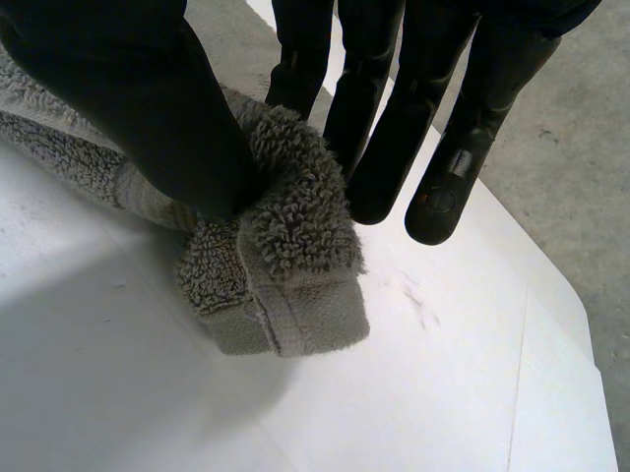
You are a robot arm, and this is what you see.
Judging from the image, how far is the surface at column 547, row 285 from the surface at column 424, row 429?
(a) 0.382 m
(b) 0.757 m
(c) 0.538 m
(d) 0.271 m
a

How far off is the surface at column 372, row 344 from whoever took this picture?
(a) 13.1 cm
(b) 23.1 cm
b

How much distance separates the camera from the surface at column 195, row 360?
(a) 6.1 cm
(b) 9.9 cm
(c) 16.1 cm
c

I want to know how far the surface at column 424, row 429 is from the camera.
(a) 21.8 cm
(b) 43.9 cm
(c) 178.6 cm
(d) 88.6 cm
a

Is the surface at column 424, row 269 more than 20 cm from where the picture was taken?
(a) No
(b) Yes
b

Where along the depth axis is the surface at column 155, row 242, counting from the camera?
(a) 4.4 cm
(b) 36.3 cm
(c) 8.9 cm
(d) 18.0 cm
d

